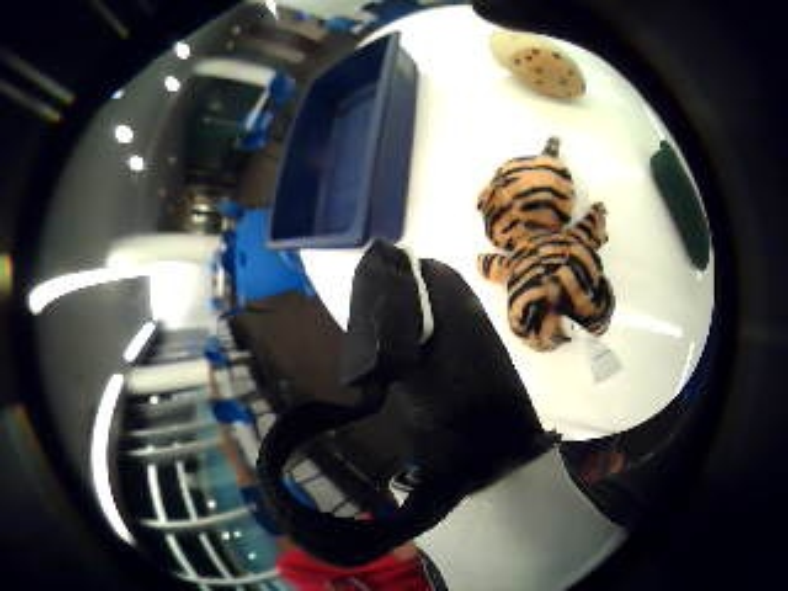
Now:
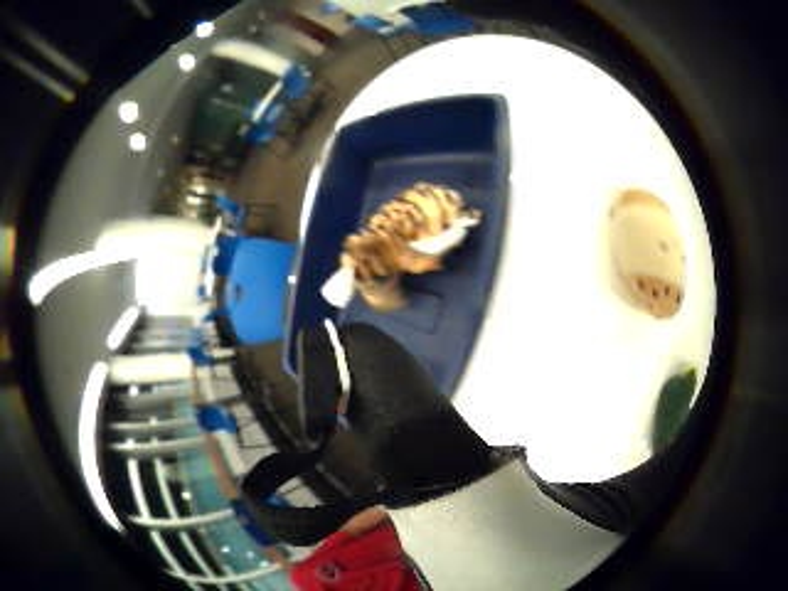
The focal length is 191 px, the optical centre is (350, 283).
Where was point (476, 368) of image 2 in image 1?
[434, 187]
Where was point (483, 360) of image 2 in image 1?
[438, 177]
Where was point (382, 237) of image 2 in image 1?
moved
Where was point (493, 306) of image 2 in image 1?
[429, 135]
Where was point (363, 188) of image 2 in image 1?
[328, 118]
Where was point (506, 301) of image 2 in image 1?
[438, 128]
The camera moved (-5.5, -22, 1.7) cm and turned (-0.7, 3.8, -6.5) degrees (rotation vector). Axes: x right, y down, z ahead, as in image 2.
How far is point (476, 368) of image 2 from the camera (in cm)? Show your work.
Match in image 1: (434, 187)
Lens distortion: too large to triangulate
Estimated depth ≈ 20.1 cm
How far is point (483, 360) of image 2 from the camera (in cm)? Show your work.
Match in image 1: (438, 177)
Lens distortion: too large to triangulate
Estimated depth ≈ 19.6 cm
